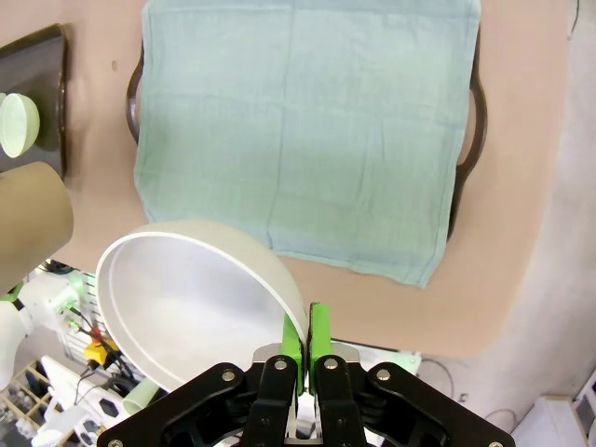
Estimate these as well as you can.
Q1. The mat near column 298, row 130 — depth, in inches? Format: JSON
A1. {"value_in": 14.4}

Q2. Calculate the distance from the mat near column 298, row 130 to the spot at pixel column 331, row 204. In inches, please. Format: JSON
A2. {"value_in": 3.6}

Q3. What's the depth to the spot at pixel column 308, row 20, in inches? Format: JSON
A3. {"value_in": 12.5}

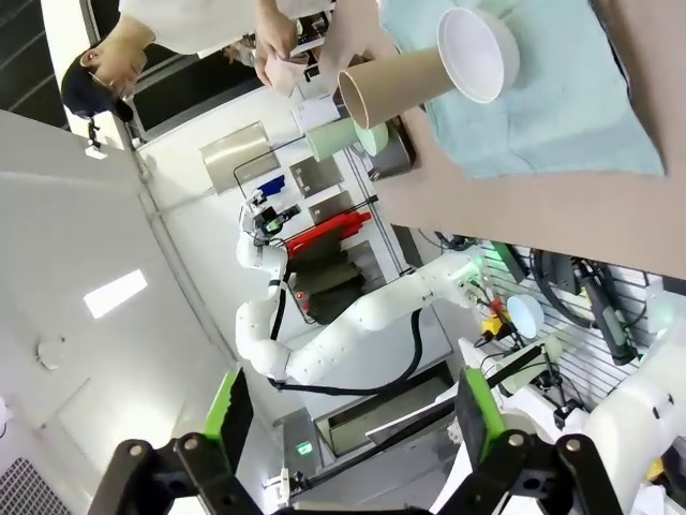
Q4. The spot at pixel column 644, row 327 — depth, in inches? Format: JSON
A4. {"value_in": 20.3}

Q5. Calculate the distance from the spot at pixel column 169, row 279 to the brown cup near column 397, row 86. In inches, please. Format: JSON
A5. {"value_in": 154.6}

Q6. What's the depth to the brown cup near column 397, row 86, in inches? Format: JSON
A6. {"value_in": 17.5}

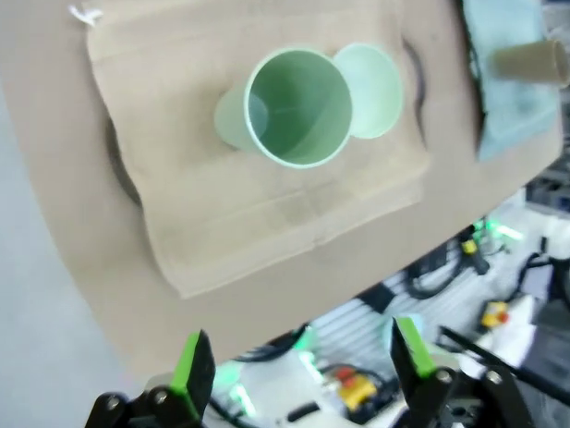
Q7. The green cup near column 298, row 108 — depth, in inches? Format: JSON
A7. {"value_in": 12.3}

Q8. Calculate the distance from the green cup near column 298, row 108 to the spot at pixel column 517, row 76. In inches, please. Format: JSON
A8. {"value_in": 18.6}

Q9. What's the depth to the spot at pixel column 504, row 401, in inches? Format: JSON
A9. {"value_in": 2.8}

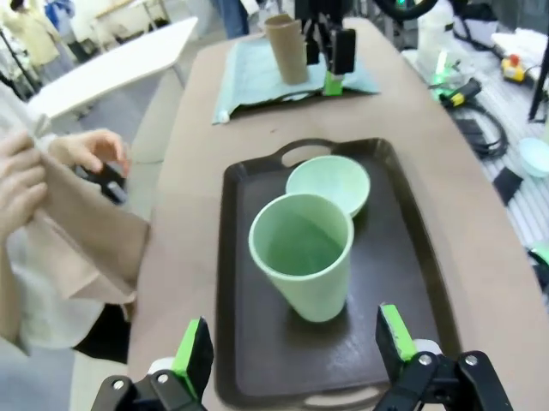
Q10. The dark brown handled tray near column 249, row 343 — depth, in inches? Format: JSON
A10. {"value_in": 14.4}

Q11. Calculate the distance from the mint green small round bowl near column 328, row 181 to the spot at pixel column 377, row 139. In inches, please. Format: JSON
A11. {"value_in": 4.9}

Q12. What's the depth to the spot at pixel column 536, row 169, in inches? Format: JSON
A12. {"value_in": 20.5}

